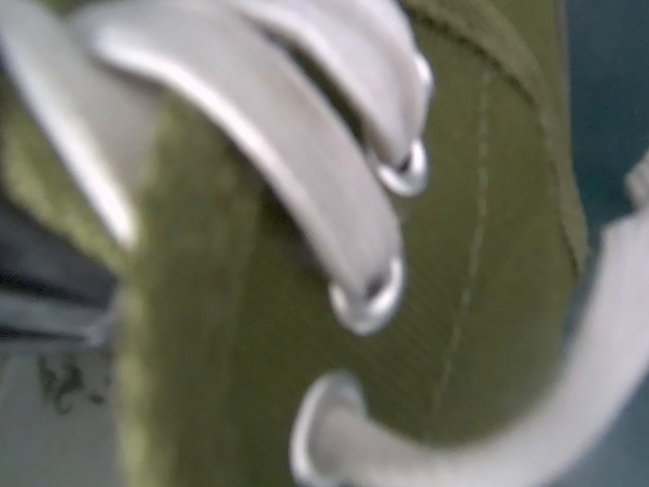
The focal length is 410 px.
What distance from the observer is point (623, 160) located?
10.3 cm

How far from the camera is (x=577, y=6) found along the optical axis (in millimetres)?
101

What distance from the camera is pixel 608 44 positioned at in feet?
0.331

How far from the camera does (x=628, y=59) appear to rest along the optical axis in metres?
0.100

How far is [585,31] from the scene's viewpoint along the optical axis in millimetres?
101

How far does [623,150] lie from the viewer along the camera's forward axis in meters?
0.103

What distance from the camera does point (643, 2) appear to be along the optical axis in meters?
0.098
